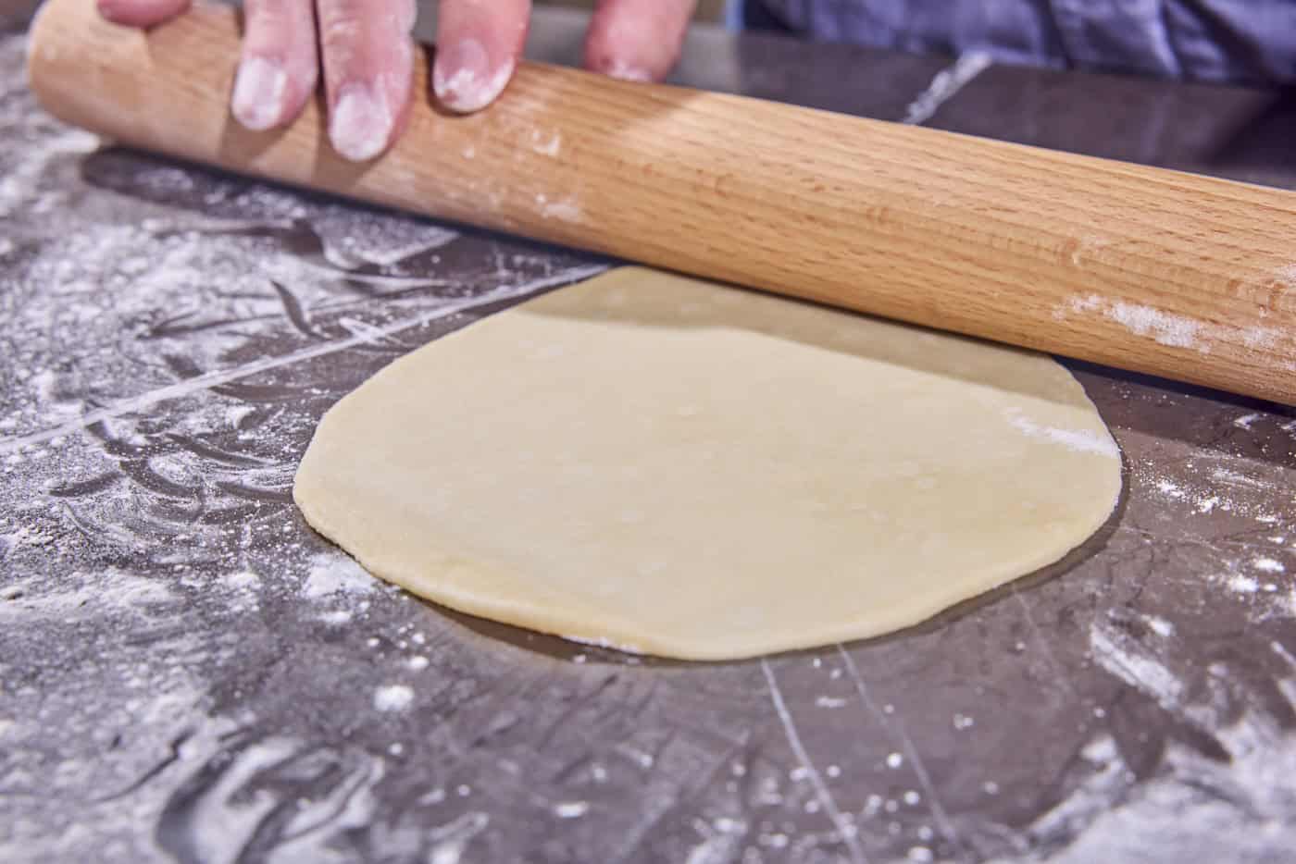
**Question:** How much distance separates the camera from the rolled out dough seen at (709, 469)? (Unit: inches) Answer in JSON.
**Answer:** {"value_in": 15.5}

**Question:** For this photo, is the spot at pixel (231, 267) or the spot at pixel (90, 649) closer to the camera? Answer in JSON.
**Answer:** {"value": "spot at pixel (90, 649)"}

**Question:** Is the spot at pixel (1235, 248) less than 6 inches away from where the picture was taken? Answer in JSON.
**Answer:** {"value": false}

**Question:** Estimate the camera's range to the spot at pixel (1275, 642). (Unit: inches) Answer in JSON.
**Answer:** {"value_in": 14.1}

